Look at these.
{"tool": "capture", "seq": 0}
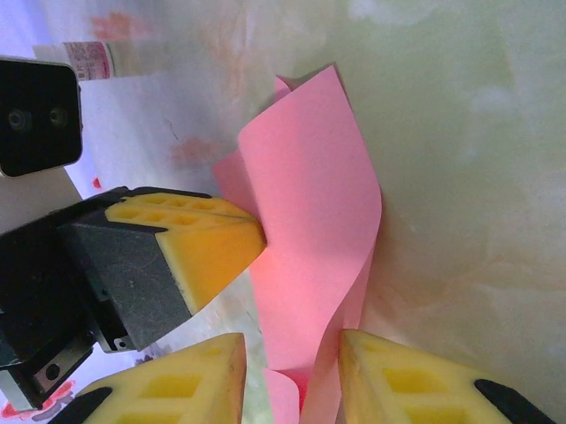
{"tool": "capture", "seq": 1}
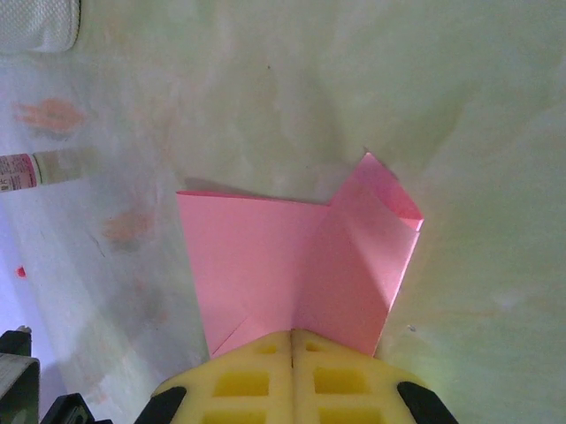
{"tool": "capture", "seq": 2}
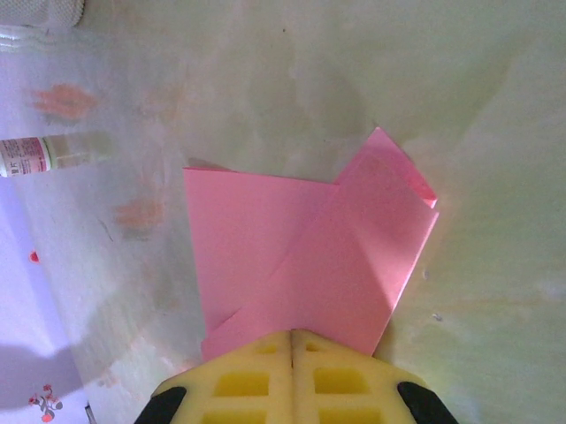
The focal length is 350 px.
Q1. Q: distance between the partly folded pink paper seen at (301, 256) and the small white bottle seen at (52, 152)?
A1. 11 inches.

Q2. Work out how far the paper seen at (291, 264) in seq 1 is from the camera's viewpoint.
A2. 3 inches.

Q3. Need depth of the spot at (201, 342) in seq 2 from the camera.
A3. 6 inches.

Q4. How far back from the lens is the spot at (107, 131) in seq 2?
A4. 6 inches.

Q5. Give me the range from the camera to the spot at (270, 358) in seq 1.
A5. 3 inches.

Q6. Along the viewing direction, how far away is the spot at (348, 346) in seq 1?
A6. 3 inches.

